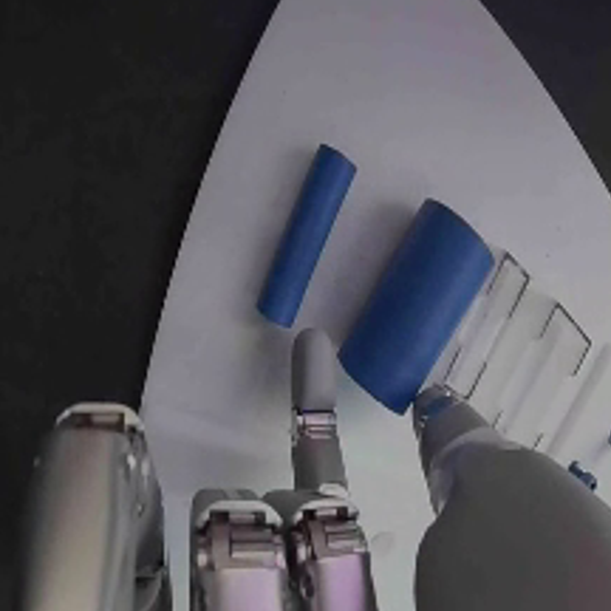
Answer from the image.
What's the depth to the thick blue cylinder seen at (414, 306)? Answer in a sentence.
That's 129 mm.

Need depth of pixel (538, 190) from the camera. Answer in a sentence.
That's 158 mm.

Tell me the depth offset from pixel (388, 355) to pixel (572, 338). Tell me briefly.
By about 27 mm.

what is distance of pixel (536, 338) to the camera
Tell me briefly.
Roughly 155 mm from the viewpoint.

